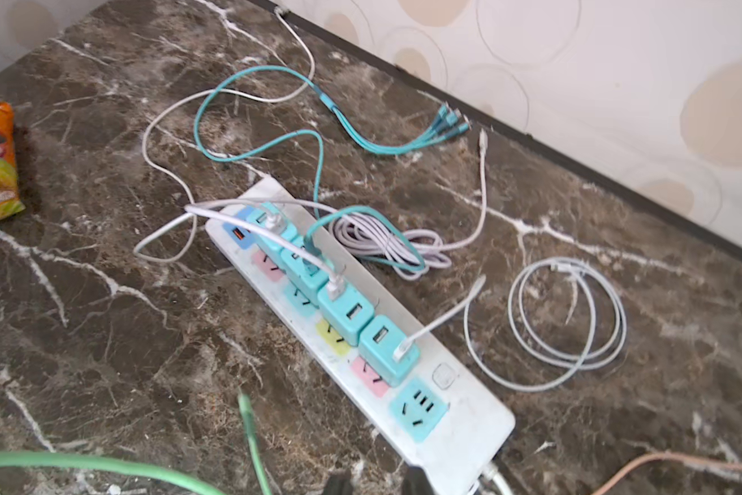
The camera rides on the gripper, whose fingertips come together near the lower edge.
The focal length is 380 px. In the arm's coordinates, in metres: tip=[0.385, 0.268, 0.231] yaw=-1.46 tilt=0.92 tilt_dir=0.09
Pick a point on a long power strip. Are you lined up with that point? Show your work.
Long power strip: pixel (451, 441)
Spot straight below the gripper: (367, 477)
Error right in the image ≈ 0.062 m
Error up in the image ≈ 0.022 m
Image right, in the arm's axes = (cos(yaw), sin(yaw)) = (cos(-1.46), sin(-1.46)) = (0.111, -0.994)
Image up, in the arm's axes = (-sin(yaw), cos(yaw)) = (0.994, 0.111)
Move = error right · image right + error up · image up = 0.062 · (0.111, -0.994) + 0.022 · (0.994, 0.111) = (0.029, -0.059) m
New position = tip + move = (0.385, 0.268) + (0.029, -0.059) = (0.414, 0.209) m
Distance to move = √(0.029² + (-0.059)²) = 0.066 m
Lined up (within 0.02 m)? 0.066 ≥ 0.02, so no
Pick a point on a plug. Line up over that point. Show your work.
Plug: pixel (379, 340)
Spot straight below the gripper: (367, 477)
Error right in the image ≈ 0.008 m
Error up in the image ≈ 0.080 m
Image right, in the arm's axes = (cos(yaw), sin(yaw)) = (cos(-1.46), sin(-1.46)) = (0.111, -0.994)
Image up, in the arm's axes = (-sin(yaw), cos(yaw)) = (0.994, 0.111)
Move = error right · image right + error up · image up = 0.008 · (0.111, -0.994) + 0.080 · (0.994, 0.111) = (0.080, 0.001) m
New position = tip + move = (0.385, 0.268) + (0.080, 0.001) = (0.465, 0.269) m
Distance to move = √(0.080² + 0.001²) = 0.080 m
Lined up already (within 0.02 m)? 0.080 ≥ 0.02, so no
